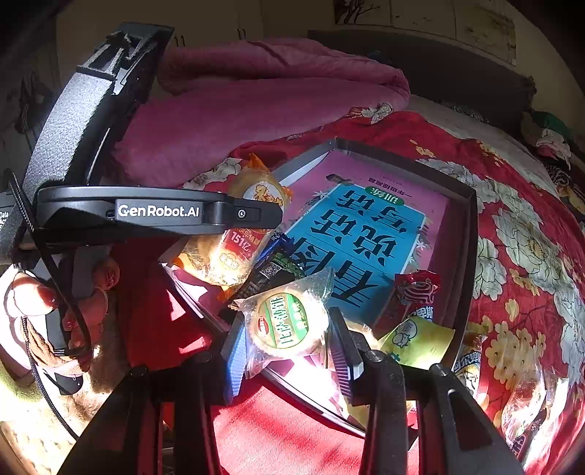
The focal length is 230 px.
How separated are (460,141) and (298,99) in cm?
46.6

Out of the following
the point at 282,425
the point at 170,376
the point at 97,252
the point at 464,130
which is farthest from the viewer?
the point at 464,130

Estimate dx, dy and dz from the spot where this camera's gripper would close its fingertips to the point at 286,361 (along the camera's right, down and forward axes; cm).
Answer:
(-0.3, 3.5, 1.0)

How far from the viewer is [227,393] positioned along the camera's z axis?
0.066m

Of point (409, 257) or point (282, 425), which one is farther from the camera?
point (409, 257)

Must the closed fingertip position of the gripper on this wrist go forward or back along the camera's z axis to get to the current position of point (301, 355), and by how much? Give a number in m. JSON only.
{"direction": "back", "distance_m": 0.037}

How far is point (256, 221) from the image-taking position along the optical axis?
0.138 meters

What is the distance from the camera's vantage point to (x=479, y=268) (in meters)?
0.169

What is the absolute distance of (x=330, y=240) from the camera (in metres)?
0.207

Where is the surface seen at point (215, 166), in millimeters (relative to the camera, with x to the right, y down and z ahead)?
(-125, -152, 345)

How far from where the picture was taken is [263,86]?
0.437 meters

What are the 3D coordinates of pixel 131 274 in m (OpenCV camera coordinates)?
(-0.172, 0.020, 0.199)

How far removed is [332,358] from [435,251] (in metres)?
0.165

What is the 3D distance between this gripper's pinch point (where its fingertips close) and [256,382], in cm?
5.3

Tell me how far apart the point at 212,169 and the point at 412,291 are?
350 millimetres

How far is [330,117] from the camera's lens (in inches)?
16.67

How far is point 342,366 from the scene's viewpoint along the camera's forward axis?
0.252 feet

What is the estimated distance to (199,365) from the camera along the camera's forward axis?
0.070 meters

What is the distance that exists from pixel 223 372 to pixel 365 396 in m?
0.052

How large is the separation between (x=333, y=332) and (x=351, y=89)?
698mm

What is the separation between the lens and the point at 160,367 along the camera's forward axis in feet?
0.453

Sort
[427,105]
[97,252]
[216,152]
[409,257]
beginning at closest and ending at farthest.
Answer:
[97,252]
[409,257]
[216,152]
[427,105]

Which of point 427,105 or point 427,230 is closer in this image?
point 427,230

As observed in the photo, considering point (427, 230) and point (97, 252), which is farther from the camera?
point (427, 230)

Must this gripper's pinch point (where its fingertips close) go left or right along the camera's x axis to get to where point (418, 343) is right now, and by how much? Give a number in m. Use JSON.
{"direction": "right", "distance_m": 0.068}

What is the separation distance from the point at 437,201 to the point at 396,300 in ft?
0.551

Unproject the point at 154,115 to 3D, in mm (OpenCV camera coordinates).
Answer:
(-224, -232, 266)
